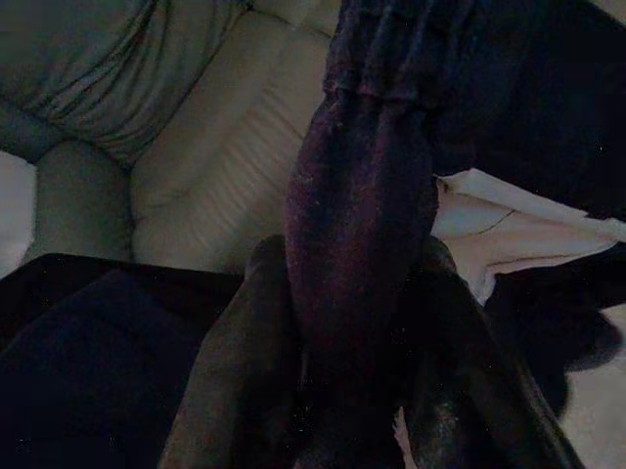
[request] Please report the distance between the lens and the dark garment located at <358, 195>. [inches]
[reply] 2.4 inches.
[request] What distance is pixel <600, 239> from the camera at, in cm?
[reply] 12.5 centimeters.
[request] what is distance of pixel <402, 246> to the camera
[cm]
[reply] 6.1 centimeters.
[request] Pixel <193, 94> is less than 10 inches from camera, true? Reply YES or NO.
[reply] NO.
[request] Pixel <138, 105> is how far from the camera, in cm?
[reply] 84.7 centimeters.
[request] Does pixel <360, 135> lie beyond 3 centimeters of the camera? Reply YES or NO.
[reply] YES.
